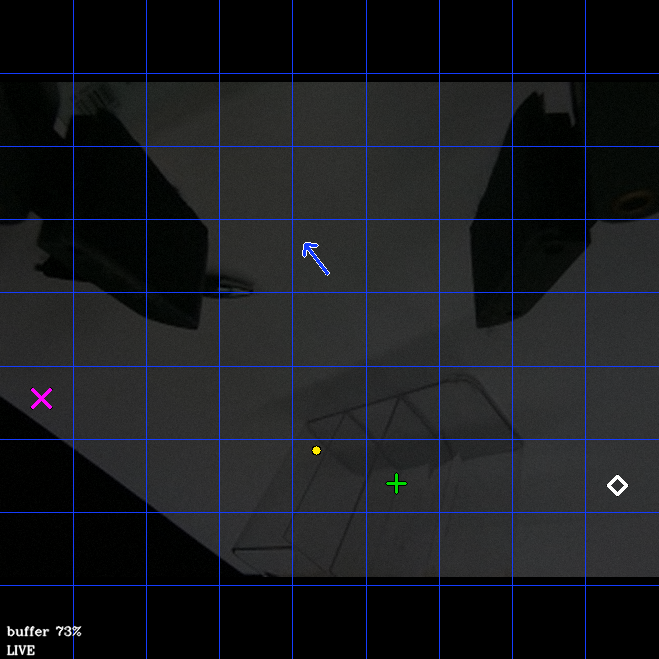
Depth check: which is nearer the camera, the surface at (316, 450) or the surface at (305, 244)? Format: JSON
{"answer": "surface at (305, 244)"}

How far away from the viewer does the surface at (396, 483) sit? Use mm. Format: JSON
{"answer_mm": 185}

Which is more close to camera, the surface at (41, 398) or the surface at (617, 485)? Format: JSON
{"answer": "surface at (617, 485)"}

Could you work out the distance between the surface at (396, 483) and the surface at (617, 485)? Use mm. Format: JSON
{"answer_mm": 129}

